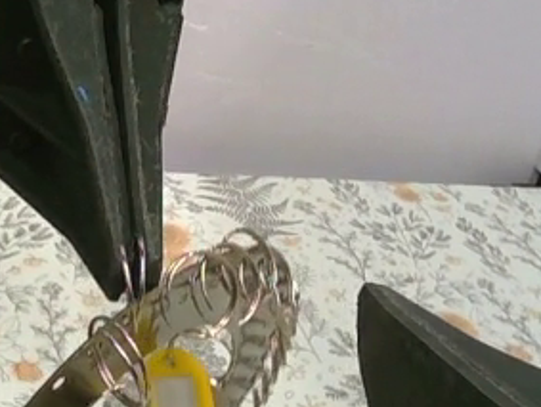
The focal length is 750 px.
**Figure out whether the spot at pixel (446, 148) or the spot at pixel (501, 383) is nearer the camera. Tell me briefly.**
Looks like the spot at pixel (501, 383).

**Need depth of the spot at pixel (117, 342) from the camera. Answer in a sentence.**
The camera is 17.3 centimeters from the spot at pixel (117, 342).

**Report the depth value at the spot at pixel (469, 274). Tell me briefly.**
Somewhere near 75.1 centimeters.

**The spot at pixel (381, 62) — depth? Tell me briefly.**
Depth: 86.8 centimeters.

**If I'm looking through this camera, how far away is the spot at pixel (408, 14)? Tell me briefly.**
Roughly 84.4 centimeters from the viewpoint.

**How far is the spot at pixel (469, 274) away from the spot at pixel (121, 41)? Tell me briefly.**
Around 61.4 centimeters.

